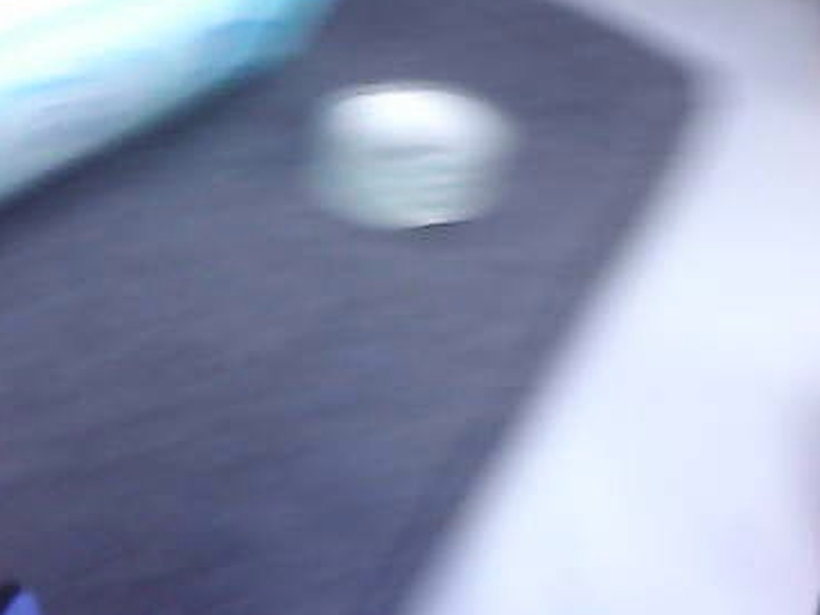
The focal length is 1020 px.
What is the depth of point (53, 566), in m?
0.188
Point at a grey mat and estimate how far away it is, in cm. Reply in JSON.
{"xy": [231, 392], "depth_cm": 22.6}
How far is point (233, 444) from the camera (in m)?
0.216
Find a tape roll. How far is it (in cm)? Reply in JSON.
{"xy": [412, 150], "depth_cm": 28.1}
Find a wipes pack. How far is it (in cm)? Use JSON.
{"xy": [5, 28], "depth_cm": 23.8}
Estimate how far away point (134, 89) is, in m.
0.263
